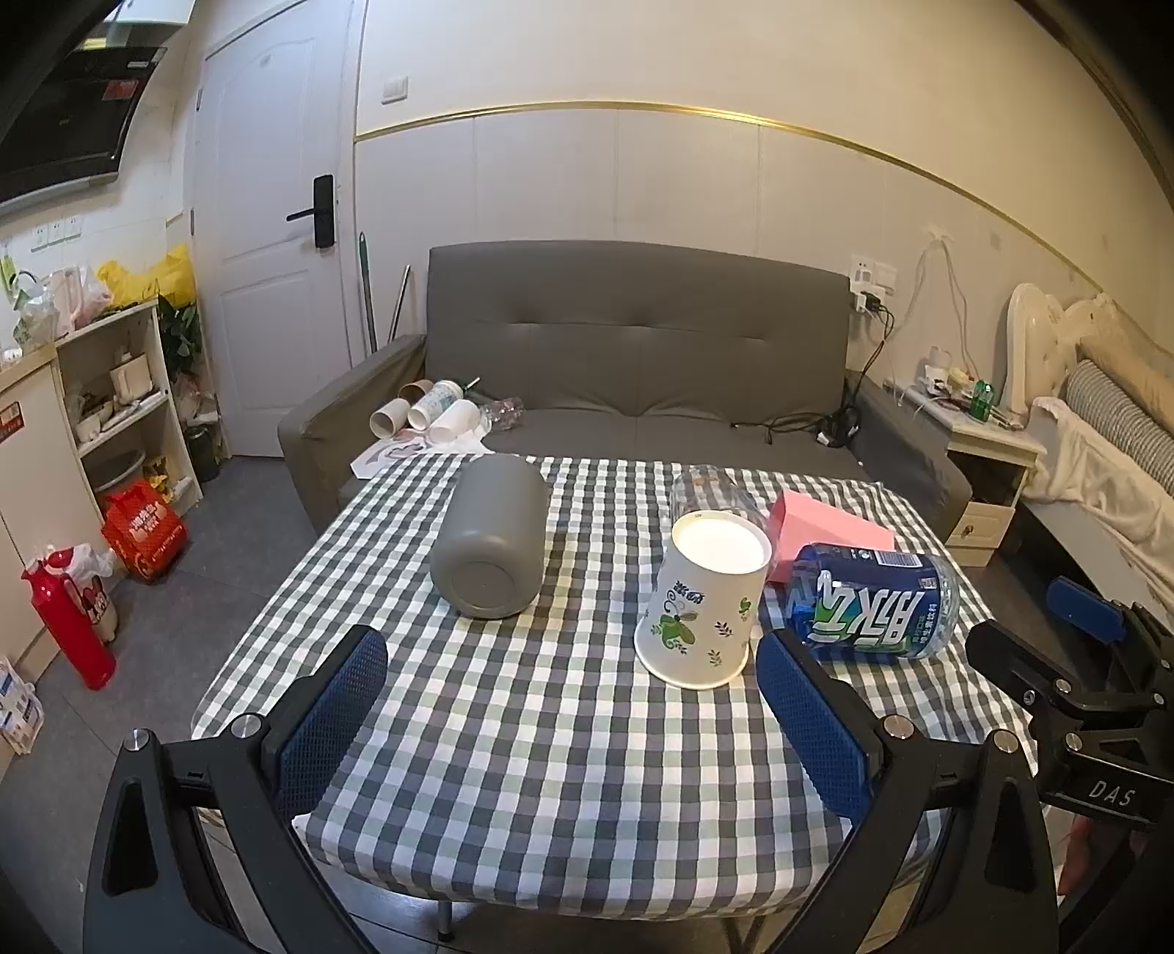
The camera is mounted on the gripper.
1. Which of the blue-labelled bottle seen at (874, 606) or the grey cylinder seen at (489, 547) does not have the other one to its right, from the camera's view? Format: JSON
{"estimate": "the blue-labelled bottle"}
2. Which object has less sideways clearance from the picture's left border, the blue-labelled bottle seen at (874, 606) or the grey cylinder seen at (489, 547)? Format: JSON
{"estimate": "the grey cylinder"}
